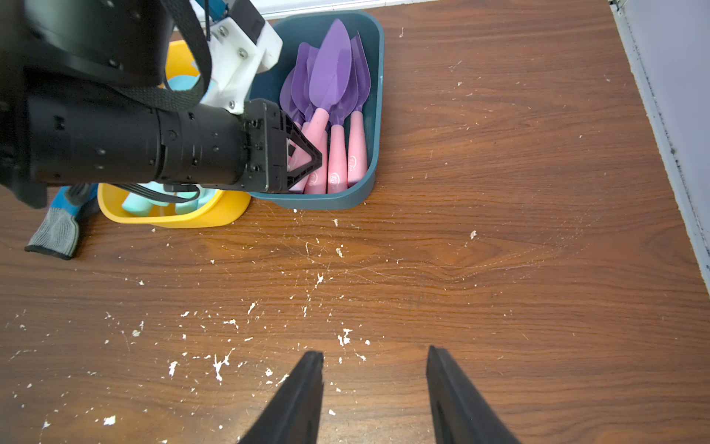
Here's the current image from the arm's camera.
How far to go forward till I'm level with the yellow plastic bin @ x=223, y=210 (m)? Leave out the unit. 0.204
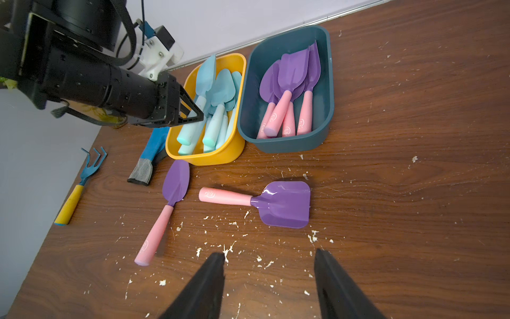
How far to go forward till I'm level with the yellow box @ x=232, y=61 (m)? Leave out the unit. 0.415
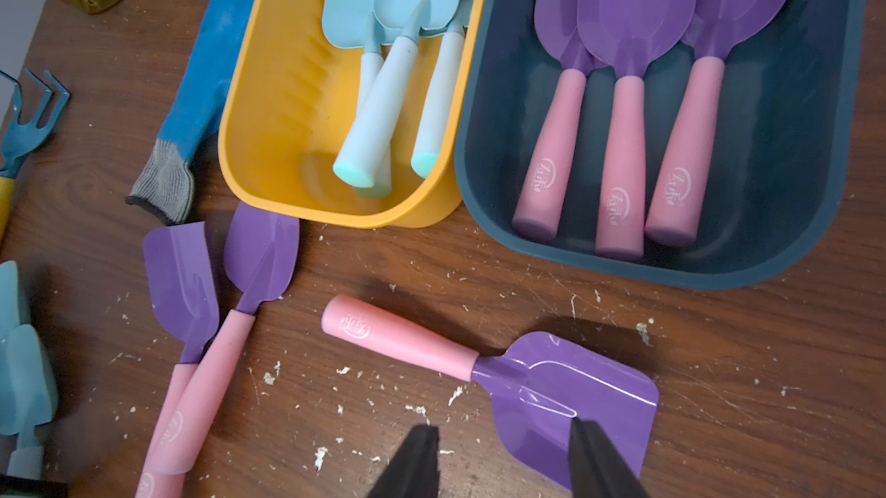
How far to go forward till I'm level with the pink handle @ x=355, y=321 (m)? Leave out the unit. 0.124
